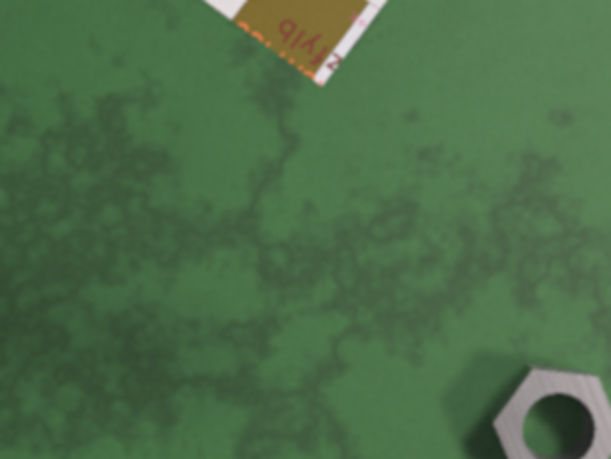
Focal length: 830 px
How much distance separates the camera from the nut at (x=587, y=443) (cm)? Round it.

23 centimetres

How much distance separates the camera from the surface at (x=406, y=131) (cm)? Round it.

25 centimetres

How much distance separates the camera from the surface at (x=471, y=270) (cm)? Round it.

25 centimetres

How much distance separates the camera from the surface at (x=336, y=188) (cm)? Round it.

25 centimetres

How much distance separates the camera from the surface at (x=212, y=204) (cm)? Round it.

26 centimetres

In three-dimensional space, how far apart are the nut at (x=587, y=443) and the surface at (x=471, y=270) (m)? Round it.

0.06 metres

